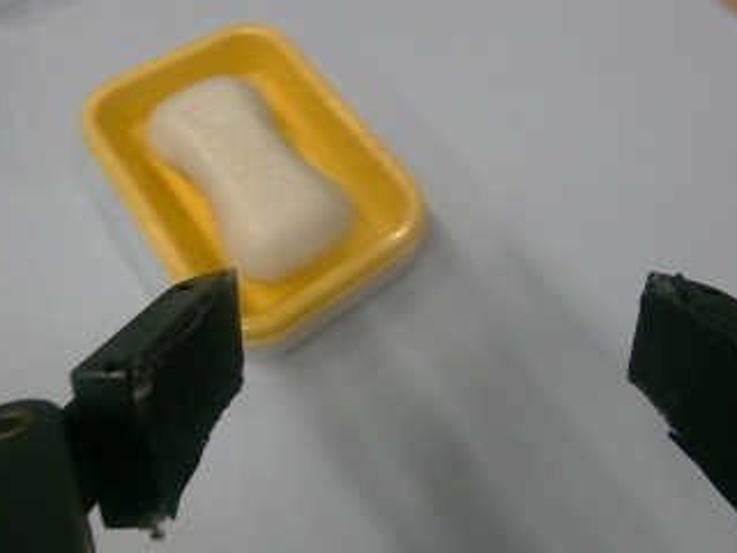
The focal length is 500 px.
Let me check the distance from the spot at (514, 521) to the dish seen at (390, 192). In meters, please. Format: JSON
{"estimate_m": 0.130}
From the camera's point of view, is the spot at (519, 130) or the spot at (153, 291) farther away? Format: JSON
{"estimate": "spot at (519, 130)"}
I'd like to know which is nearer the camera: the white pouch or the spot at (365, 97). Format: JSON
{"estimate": null}
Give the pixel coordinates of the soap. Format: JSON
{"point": [252, 173]}
